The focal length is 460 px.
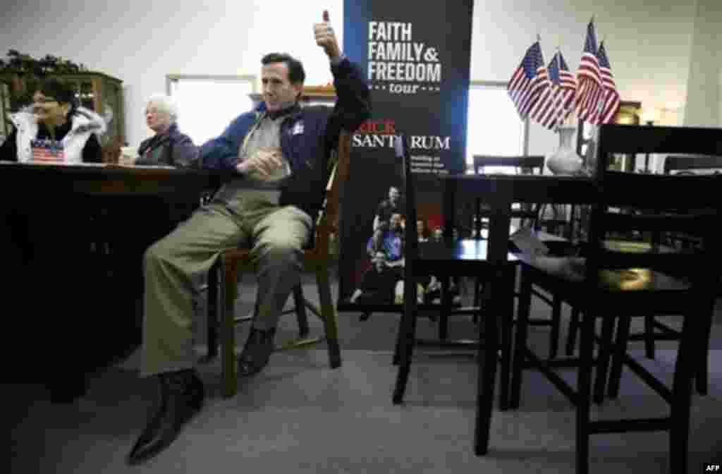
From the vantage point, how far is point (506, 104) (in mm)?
5398

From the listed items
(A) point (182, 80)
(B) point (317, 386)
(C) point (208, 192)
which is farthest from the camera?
(A) point (182, 80)

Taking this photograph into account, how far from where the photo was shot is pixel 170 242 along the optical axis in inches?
60.1

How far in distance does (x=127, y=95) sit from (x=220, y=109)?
1.02m

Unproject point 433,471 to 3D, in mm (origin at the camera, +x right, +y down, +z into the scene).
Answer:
(198, 635, 1238)

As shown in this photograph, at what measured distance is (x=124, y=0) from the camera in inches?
200

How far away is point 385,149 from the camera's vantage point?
8.13 feet

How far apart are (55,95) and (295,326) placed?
5.45ft

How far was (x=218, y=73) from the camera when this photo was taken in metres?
5.21

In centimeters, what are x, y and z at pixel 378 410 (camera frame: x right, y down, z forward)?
(6, 59, 156)

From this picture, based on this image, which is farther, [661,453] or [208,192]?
[208,192]

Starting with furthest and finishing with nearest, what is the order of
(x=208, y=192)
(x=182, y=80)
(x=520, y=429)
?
(x=182, y=80) → (x=208, y=192) → (x=520, y=429)

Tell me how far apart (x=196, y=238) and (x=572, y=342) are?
1.59 metres

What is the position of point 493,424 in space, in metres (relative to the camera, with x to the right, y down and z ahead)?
(0.43, 0.61, 1.50)

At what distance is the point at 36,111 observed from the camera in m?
2.21

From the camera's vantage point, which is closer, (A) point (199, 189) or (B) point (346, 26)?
(A) point (199, 189)

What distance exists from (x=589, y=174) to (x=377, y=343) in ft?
3.92

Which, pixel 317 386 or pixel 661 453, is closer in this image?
pixel 661 453

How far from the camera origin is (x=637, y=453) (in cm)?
135

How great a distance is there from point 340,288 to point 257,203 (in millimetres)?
897

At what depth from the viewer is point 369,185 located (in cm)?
249

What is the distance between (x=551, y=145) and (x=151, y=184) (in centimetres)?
488

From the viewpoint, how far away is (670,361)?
207 centimetres
